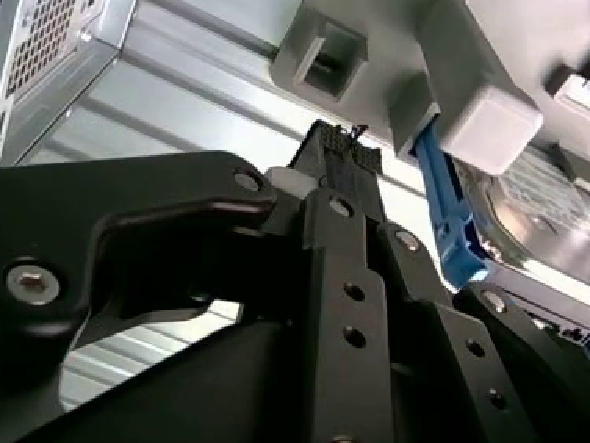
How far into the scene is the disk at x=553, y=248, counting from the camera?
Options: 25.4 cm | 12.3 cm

25.4 cm

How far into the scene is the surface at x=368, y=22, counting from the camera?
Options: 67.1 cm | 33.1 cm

33.1 cm

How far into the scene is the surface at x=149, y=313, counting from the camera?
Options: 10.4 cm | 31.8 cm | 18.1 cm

10.4 cm

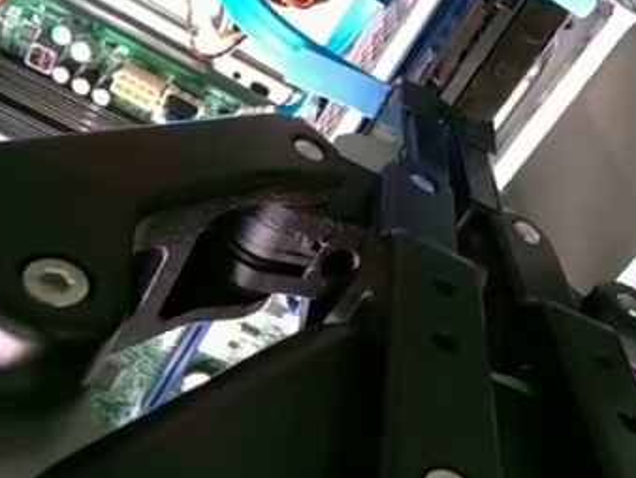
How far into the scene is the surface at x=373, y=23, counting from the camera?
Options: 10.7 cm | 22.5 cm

22.5 cm

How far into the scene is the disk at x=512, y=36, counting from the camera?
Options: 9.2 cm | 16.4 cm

16.4 cm

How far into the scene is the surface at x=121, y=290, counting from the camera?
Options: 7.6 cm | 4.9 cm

7.6 cm

